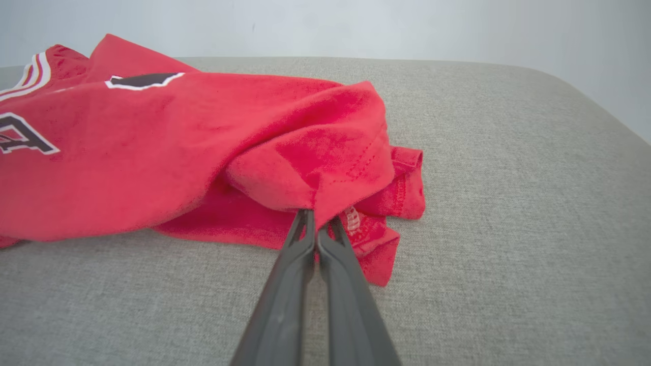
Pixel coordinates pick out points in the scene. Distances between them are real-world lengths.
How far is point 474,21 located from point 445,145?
428 millimetres

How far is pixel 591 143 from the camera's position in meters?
0.202

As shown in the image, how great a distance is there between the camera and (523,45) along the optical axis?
1.521ft

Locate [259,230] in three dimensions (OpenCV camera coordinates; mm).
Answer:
(-36, 16, 135)

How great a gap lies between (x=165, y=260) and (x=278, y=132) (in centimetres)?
9.0

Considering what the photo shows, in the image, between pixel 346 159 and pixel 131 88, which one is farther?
pixel 131 88

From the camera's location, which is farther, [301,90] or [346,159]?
[301,90]

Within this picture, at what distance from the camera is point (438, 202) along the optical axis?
0.153 metres

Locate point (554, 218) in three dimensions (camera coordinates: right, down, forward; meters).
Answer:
(0.137, 0.010, 0.147)

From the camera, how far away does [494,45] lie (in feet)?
1.544

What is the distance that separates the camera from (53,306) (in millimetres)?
117

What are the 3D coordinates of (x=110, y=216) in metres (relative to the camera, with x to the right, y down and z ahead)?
(-0.110, 0.008, 0.124)

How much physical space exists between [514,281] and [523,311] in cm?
1.5

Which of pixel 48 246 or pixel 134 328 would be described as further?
pixel 48 246

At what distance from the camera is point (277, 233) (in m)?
0.133

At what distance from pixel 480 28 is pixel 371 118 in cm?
50.4

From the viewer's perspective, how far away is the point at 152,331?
0.111 metres

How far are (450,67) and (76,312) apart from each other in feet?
1.354

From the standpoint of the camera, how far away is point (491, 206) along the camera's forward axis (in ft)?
0.496

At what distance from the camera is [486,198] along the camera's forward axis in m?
0.155

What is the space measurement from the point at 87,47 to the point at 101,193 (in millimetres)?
656
